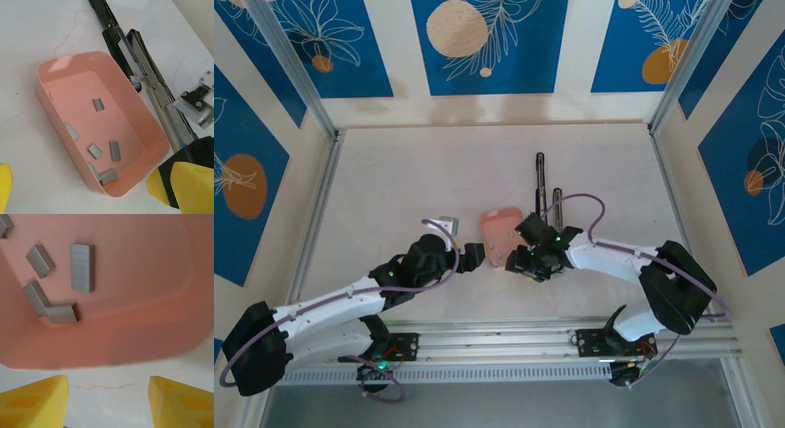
Measured only along the gripper's pointing direction, how far away from the fingertips is the stapler at pixel [142, 74]? Measure in centimeters. 23.2
